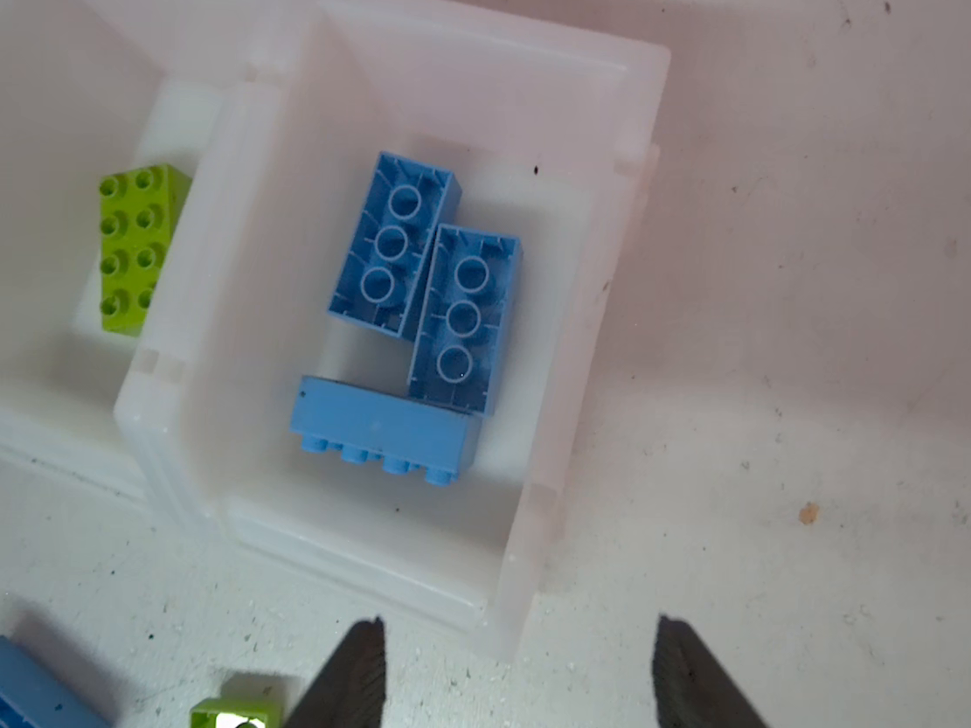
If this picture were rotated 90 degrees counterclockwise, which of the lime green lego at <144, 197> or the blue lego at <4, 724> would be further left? the lime green lego
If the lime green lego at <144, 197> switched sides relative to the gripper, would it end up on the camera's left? no
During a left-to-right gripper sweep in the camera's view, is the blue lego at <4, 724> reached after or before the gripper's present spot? before
